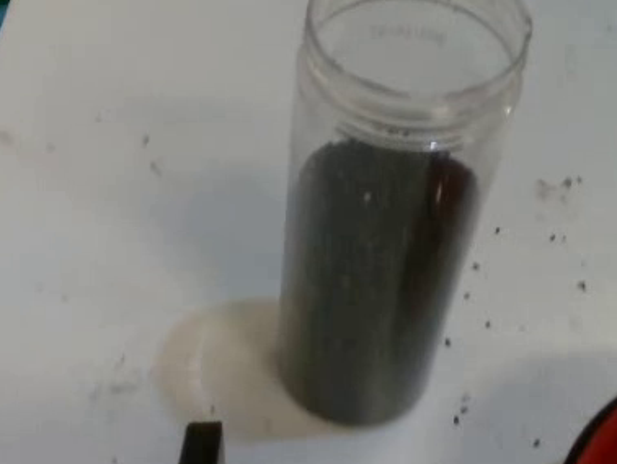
measured depth of the spot at (x=263, y=183) = 0.477 metres
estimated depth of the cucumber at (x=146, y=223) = can't see any cucumber
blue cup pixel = no blue cup in view
the jar at (x=392, y=190) depth estimate = 0.290 metres
